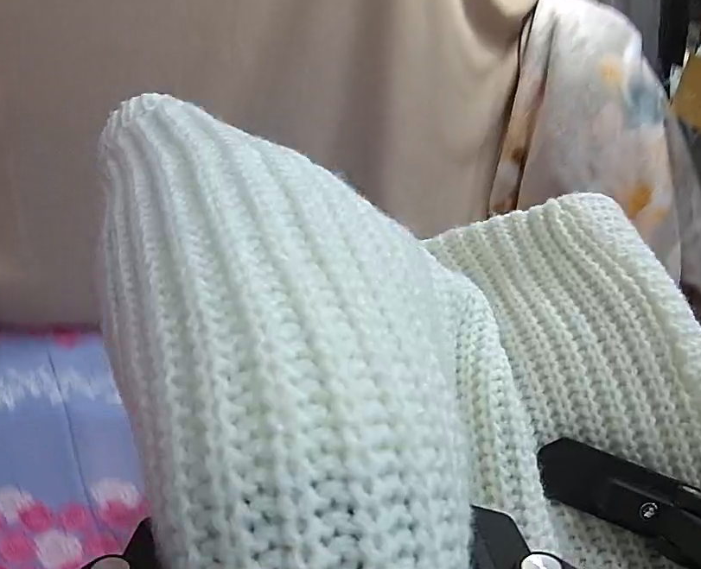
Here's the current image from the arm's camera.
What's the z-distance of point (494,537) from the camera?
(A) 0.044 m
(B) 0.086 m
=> (B) 0.086 m
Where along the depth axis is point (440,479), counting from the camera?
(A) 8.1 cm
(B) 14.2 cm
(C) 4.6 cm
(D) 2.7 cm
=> (A) 8.1 cm
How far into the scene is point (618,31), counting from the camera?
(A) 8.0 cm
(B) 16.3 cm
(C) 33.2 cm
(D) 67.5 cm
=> (D) 67.5 cm
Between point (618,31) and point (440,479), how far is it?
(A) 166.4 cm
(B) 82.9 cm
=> (B) 82.9 cm
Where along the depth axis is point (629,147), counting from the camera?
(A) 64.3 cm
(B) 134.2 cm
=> (A) 64.3 cm
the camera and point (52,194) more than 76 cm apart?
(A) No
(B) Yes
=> (A) No
